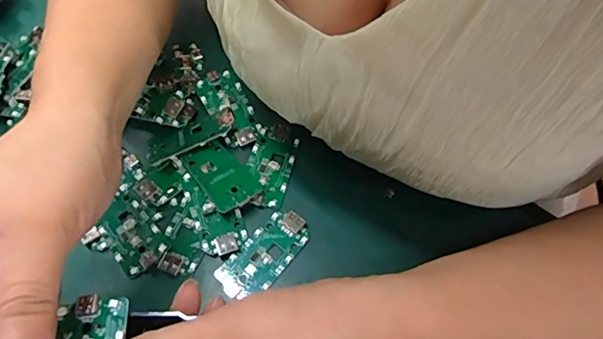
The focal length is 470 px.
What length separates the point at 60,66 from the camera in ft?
0.715

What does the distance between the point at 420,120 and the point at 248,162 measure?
0.491 feet

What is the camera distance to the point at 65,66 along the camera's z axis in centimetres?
21.8

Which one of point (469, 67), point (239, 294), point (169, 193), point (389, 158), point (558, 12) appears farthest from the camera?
point (169, 193)

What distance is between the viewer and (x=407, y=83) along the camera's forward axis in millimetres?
187

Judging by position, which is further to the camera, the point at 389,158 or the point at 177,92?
the point at 177,92

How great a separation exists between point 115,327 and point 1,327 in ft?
0.136

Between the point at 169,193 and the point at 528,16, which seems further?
the point at 169,193

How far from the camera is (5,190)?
0.557ft

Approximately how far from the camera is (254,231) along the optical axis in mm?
298

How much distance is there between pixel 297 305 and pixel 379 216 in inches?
5.70

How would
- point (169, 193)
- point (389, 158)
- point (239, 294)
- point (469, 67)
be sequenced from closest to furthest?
point (469, 67) < point (389, 158) < point (239, 294) < point (169, 193)

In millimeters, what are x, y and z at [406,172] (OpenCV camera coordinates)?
(52, 1, 232)

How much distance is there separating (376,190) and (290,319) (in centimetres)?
16.1

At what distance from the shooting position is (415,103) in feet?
0.632

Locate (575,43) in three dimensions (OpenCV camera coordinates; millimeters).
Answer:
(88, -41, 150)

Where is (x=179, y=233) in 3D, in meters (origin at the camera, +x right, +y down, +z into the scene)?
(-0.079, 0.042, 0.301)

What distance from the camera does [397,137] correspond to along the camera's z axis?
0.212m

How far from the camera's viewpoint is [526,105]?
0.569 feet

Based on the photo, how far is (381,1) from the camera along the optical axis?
201 millimetres

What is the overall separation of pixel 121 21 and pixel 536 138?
216 mm

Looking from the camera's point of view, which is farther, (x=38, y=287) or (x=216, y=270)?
(x=216, y=270)
